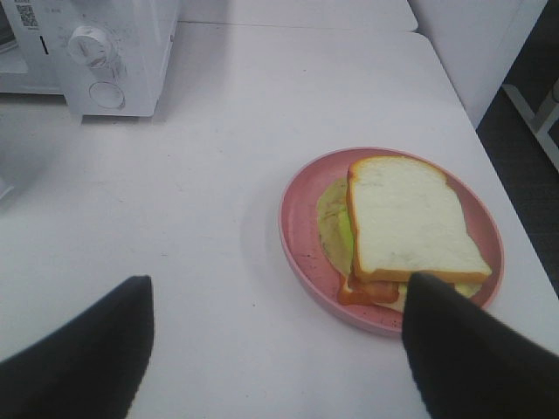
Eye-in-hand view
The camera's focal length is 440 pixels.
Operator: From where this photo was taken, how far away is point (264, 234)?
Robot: ~0.432 m
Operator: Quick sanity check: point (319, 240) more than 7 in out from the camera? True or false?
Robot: true
